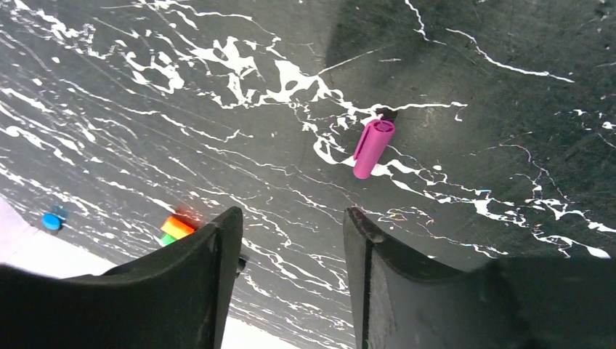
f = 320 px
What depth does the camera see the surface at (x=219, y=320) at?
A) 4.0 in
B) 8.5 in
A
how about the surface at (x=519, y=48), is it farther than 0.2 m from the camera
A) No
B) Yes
A
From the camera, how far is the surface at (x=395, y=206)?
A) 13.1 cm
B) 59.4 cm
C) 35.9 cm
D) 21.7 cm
D
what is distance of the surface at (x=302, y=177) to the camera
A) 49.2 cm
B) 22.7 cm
B
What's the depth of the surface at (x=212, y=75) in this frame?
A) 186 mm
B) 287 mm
A
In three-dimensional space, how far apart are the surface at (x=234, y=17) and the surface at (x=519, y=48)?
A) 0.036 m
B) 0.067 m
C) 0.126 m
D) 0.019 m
C
